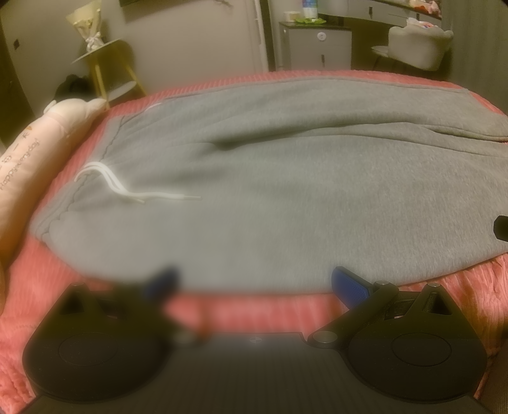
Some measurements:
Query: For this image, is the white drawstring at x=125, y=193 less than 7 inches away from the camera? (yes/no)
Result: No.
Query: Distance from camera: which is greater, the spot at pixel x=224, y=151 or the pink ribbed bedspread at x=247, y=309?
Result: The spot at pixel x=224, y=151.
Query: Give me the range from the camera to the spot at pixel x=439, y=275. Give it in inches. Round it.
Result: 7 inches.
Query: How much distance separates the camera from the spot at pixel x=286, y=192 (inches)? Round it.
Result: 10 inches.
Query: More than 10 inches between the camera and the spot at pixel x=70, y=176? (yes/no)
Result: Yes.
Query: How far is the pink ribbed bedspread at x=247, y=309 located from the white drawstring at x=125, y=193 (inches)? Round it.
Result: 8 inches.
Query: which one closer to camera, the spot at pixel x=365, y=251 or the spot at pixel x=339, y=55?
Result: The spot at pixel x=365, y=251.
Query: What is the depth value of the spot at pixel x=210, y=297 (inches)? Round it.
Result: 8 inches.
